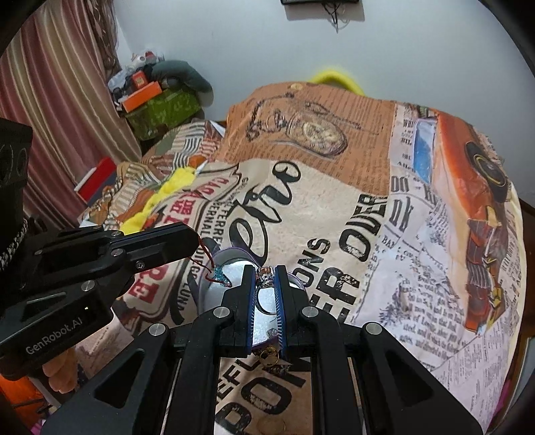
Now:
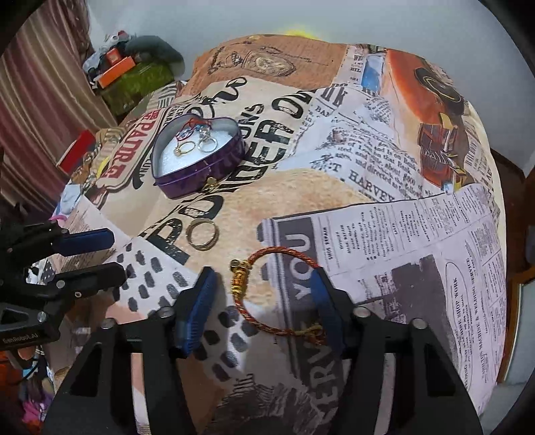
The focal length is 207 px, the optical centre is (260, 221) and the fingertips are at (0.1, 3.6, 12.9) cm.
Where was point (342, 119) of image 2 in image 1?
[406, 251]
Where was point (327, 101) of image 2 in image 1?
[394, 227]
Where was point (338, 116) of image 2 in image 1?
[402, 245]
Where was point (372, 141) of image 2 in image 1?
[433, 300]
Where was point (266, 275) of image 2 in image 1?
out of view
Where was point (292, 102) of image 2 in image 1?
[361, 237]
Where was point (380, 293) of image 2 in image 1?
out of view
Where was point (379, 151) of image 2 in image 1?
[436, 313]
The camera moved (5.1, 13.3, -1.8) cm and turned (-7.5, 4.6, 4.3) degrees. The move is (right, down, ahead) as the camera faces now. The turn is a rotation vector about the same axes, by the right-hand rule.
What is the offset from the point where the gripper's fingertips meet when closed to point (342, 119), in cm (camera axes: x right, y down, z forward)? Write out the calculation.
Match in image 1: (406, 251)
Lens distortion: too large to triangulate
Depth: about 24.3 cm
Right of the camera: about 11.2 cm
Down from the camera: about -13.9 cm
Offset = (right, down, depth) - fingertips = (11.2, -13.9, 24.3) - (0.1, 3.6, 12.9) = (11.1, -17.5, 11.4) cm
If I closed now, would that point be between the fingertips? no
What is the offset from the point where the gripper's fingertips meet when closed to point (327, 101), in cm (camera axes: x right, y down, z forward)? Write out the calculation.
Match in image 1: (394, 227)
Lens distortion: too large to triangulate
Depth: about 24.3 cm
Right of the camera: about 9.3 cm
Down from the camera: about -16.6 cm
Offset = (right, down, depth) - fingertips = (9.3, -16.6, 24.3) - (0.1, 3.6, 12.9) = (9.2, -20.2, 11.4) cm
If I closed now, would that point be between the fingertips? no
